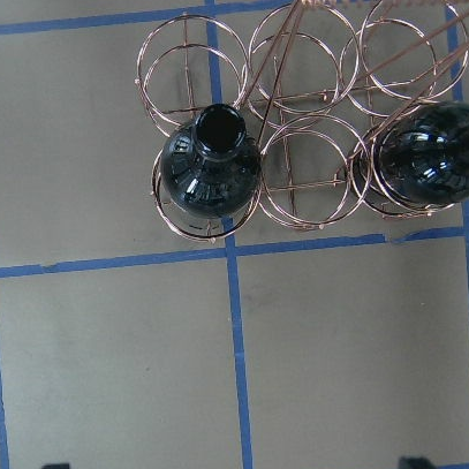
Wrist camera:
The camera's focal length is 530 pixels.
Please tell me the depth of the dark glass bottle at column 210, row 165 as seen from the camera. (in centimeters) 32.6
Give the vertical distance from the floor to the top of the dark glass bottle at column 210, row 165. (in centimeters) 25.3
